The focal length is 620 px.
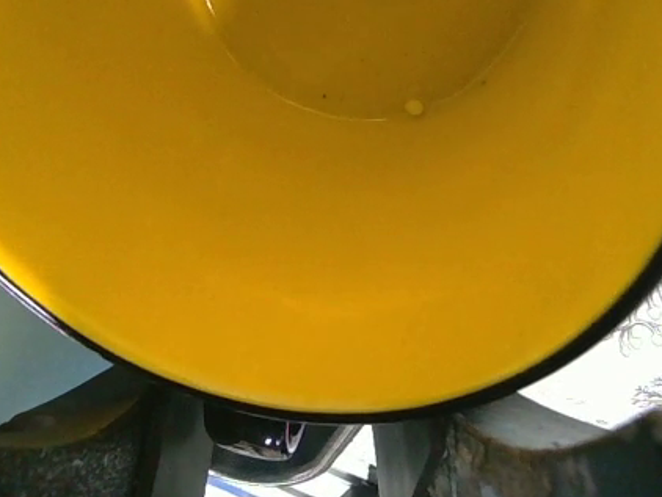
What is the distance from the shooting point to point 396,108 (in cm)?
12.4

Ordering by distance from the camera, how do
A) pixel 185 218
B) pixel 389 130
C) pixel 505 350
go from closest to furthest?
pixel 505 350 → pixel 185 218 → pixel 389 130

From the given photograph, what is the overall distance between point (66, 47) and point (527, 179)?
7.3 centimetres

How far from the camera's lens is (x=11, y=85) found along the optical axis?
0.09 m

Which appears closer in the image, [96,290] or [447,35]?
[96,290]

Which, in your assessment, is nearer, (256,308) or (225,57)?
(256,308)

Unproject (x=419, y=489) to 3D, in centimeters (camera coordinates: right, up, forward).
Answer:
(1.1, -3.1, 8.1)

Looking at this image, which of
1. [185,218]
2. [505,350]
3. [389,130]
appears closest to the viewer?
[505,350]

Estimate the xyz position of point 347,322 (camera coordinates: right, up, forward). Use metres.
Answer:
(0.002, -0.010, 0.088)

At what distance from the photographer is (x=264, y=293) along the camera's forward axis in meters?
0.09

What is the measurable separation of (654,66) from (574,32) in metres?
0.02

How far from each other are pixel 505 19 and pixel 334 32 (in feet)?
0.11

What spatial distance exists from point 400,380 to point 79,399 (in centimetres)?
4.4

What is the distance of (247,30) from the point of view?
0.12m

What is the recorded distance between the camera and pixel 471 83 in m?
0.12

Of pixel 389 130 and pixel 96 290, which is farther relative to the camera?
pixel 389 130

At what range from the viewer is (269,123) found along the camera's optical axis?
0.400ft

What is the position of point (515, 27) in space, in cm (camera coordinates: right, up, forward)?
(3.3, 4.0, 11.0)

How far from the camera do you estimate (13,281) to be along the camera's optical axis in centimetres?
7.9

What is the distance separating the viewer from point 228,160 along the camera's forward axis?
111mm

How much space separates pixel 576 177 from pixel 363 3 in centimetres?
6.5

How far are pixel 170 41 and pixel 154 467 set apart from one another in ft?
0.26

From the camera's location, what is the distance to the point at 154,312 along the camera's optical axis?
86mm
